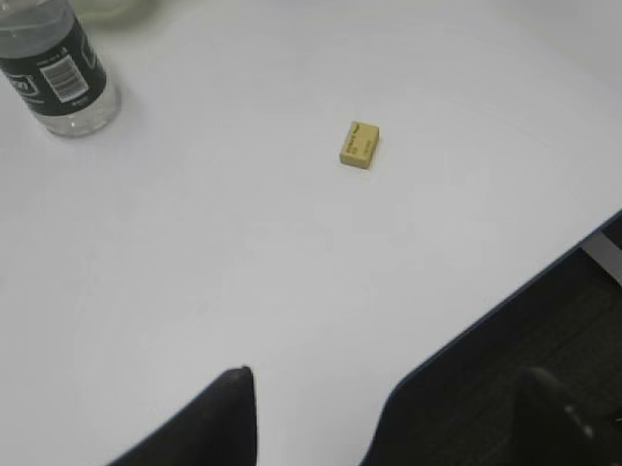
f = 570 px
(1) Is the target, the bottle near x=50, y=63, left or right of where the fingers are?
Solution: Left
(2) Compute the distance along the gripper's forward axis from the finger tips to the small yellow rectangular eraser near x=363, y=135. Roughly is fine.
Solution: Approximately 31 centimetres
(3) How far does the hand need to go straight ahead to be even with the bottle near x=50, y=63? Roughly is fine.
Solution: Approximately 26 centimetres
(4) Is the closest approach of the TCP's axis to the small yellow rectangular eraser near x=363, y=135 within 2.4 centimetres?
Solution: Yes
